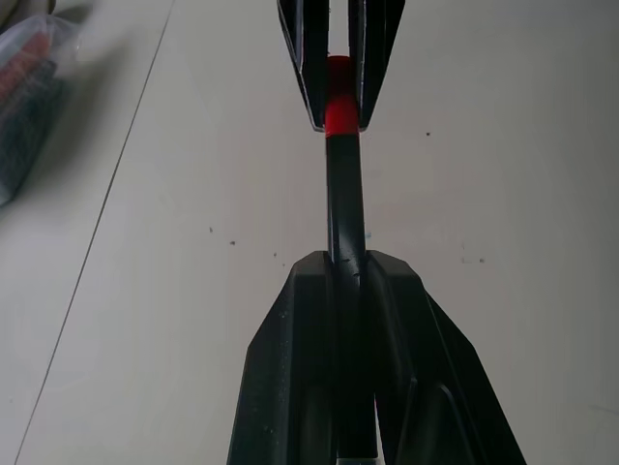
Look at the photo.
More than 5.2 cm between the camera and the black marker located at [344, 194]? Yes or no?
yes
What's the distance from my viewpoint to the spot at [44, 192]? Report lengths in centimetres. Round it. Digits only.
31
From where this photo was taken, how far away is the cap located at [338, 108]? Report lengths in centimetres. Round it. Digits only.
11
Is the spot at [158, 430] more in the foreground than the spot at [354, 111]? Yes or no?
no
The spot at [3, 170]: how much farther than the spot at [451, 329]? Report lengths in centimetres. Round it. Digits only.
23
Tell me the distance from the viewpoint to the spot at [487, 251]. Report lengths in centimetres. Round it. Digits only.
17
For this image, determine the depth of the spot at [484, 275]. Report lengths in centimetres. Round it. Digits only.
17
